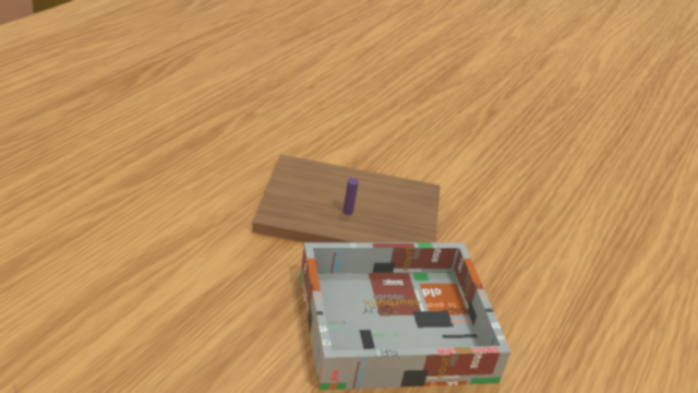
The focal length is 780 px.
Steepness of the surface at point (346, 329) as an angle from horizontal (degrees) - 0°
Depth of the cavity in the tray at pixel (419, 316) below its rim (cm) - 1.9 cm
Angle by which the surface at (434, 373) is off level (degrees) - 90°
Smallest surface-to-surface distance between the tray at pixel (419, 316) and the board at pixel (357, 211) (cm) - 0.4 cm
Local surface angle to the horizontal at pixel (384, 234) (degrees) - 0°
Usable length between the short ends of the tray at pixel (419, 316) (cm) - 8.4 cm
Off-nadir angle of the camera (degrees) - 55°
